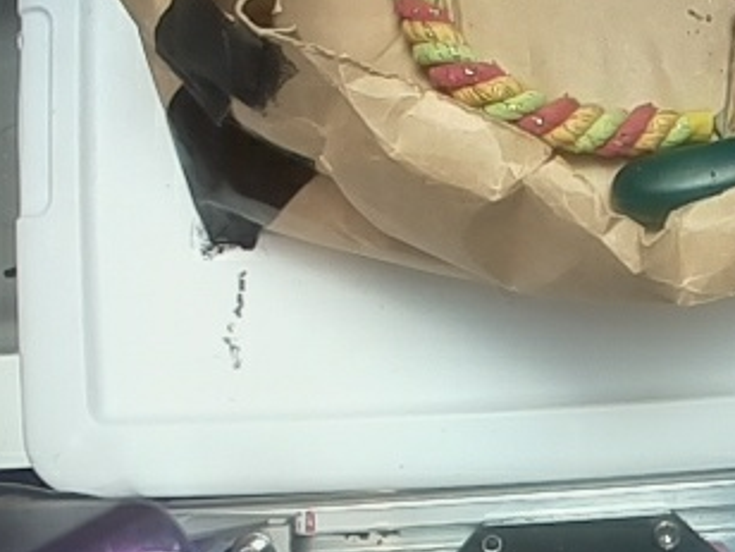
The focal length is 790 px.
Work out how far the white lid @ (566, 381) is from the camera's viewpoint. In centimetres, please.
The camera is 27.5 centimetres from the white lid @ (566, 381).
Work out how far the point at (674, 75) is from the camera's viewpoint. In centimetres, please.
The camera is 28.2 centimetres from the point at (674, 75).
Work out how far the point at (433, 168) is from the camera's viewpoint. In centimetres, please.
The camera is 18.5 centimetres from the point at (433, 168).
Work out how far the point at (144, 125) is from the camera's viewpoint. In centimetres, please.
The camera is 30.7 centimetres from the point at (144, 125).
